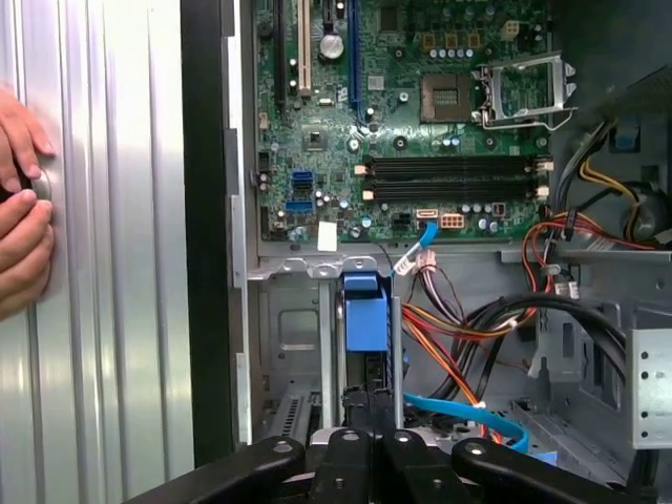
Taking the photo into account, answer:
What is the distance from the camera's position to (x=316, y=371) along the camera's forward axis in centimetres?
36.7

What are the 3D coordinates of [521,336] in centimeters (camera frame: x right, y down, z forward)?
(16.4, 7.0, 36.6)

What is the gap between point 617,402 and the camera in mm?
270

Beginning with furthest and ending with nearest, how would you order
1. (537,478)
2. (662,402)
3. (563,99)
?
(563,99), (662,402), (537,478)

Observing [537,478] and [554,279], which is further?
[554,279]

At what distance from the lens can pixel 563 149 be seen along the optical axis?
35.8 cm

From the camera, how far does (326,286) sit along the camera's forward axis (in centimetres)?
21.5

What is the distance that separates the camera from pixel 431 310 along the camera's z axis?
14.03 inches

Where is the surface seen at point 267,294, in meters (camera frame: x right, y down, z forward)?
(-0.061, 0.033, 0.369)

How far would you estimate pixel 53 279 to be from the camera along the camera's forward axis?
37.2 cm

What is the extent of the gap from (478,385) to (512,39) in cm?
29.6

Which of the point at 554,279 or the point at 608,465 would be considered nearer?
the point at 608,465

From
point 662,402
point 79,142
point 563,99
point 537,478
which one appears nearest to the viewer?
point 537,478

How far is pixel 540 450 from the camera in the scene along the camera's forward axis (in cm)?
28.8

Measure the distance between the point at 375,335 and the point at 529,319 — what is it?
0.20 m

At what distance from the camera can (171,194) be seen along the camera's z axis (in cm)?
37.0

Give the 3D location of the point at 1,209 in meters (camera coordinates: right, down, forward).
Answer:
(-0.270, -0.039, 0.331)

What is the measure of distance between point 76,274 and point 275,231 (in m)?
0.19

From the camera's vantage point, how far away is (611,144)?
1.169 ft

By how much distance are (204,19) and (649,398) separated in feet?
0.94

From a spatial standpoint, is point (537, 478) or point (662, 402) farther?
point (662, 402)

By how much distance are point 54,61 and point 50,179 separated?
0.343 ft

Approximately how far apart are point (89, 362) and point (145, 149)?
0.20m
